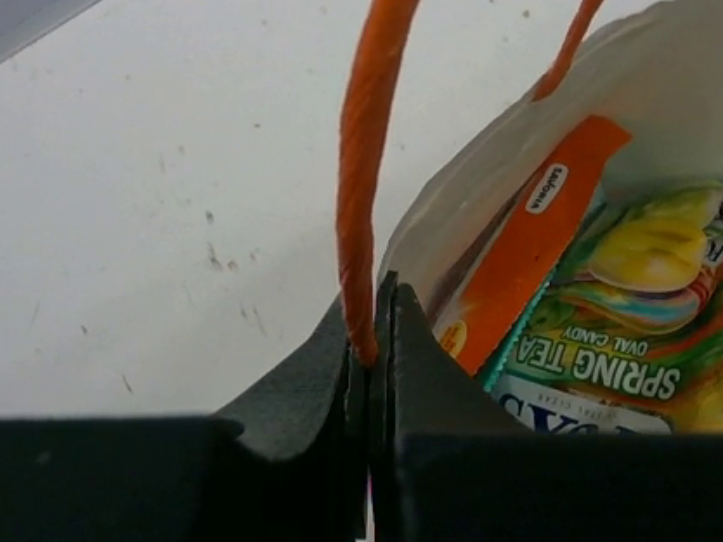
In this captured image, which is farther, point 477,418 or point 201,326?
point 201,326

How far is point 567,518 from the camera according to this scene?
33 mm

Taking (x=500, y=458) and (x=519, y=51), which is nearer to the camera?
(x=500, y=458)

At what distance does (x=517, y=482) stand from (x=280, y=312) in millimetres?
402

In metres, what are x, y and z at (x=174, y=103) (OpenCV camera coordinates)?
(-0.132, -0.119, 0.480)

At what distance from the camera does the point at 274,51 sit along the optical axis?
47.5 centimetres

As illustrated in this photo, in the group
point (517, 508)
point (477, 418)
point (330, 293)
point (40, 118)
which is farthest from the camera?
point (40, 118)

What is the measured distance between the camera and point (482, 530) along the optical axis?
33 millimetres

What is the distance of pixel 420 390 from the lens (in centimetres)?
9.3

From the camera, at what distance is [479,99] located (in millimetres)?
440

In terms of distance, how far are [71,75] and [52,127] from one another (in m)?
0.042

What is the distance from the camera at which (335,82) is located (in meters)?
0.461

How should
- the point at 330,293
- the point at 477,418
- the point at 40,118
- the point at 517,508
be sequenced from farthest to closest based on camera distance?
the point at 40,118 → the point at 330,293 → the point at 477,418 → the point at 517,508

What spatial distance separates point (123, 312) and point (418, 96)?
0.786 ft

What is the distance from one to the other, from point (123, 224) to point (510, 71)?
28.0 centimetres

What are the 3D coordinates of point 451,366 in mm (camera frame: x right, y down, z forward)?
(14, 14, 103)

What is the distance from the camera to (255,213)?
0.450 meters

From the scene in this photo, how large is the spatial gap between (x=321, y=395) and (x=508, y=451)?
0.059m

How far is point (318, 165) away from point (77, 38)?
8.60 inches

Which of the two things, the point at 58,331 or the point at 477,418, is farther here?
the point at 58,331

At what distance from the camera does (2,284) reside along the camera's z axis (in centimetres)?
47.1

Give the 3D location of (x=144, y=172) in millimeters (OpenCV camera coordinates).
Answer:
(-148, -69, 471)

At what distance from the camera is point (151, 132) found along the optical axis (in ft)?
1.567
